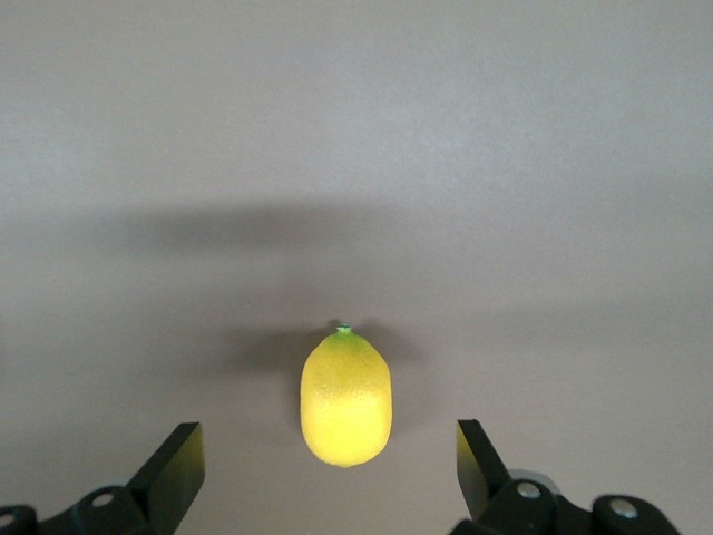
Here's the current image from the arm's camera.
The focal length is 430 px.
ok so the spot at pixel <78, 244> and the spot at pixel <476, 421>, which one is further away from the camera in this shot
Answer: the spot at pixel <78, 244>
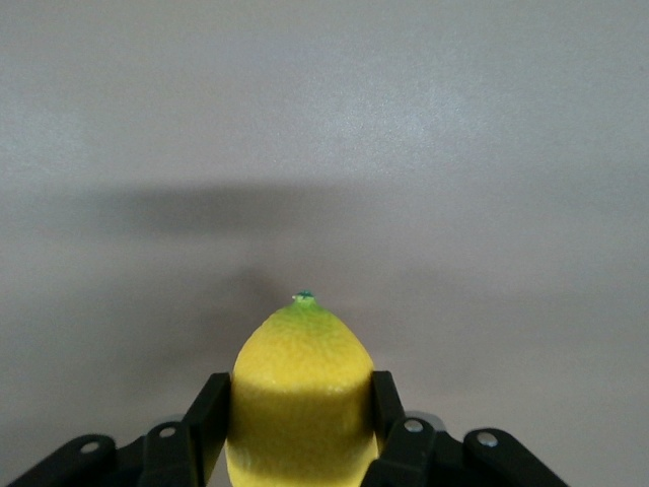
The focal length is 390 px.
ok so the spot at pixel <300, 396> and the spot at pixel <395, 55>, which one is further away from the camera in this shot
Answer: the spot at pixel <395, 55>
